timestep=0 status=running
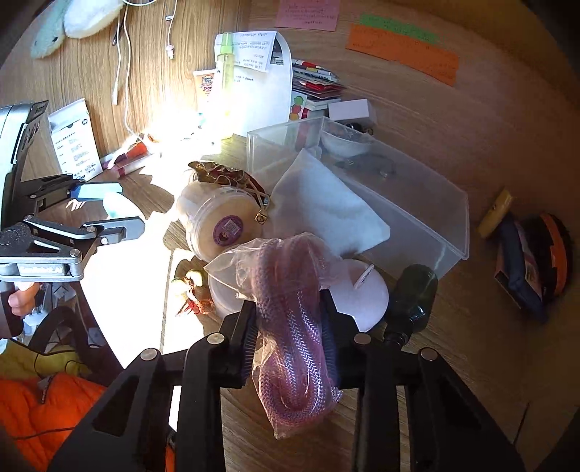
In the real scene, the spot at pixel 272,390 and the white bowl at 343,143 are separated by 34.4 centimeters, point to point.
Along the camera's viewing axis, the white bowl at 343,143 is 32.6 centimeters out.
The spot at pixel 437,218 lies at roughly 27.9 centimeters from the camera.
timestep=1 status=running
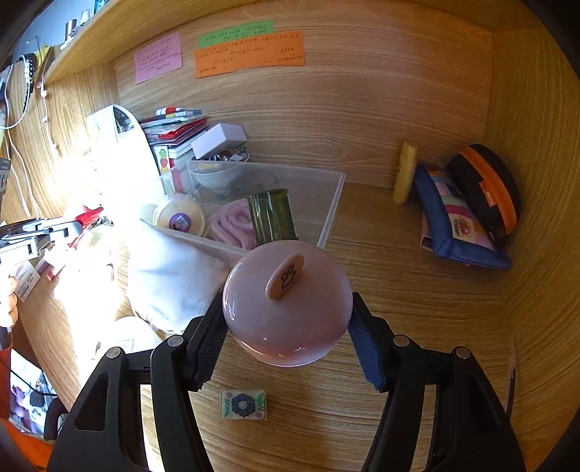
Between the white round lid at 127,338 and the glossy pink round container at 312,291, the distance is 17.9 centimeters.
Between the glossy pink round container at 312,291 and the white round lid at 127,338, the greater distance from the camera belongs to the white round lid.
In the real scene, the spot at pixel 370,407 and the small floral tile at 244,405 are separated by 9.8 centimeters, point to point.
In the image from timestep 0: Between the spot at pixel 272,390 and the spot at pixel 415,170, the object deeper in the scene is the spot at pixel 415,170.
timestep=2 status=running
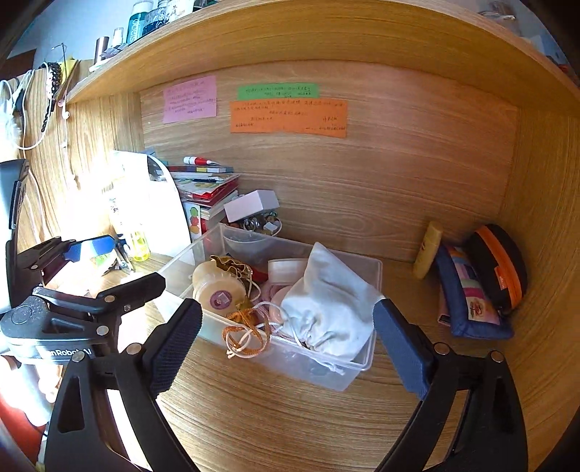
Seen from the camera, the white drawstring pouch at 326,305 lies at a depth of 17.1 centimeters.
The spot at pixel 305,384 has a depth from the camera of 20.7 centimeters.
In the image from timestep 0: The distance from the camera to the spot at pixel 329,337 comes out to 8.2 centimeters.
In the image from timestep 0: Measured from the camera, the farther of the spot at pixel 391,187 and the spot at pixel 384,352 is the spot at pixel 391,187.
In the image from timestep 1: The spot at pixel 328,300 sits 8.7 centimeters from the camera.
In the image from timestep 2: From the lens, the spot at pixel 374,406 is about 17.7 centimeters away.
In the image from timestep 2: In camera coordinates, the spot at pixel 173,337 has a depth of 7.5 centimeters.
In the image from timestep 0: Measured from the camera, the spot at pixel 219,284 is 15.1 centimeters away.
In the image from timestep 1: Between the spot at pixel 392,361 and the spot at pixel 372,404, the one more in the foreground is the spot at pixel 392,361.
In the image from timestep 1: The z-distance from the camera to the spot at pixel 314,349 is 8.2 centimeters.
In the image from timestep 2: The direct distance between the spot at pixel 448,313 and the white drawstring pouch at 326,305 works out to 20.7 centimeters.
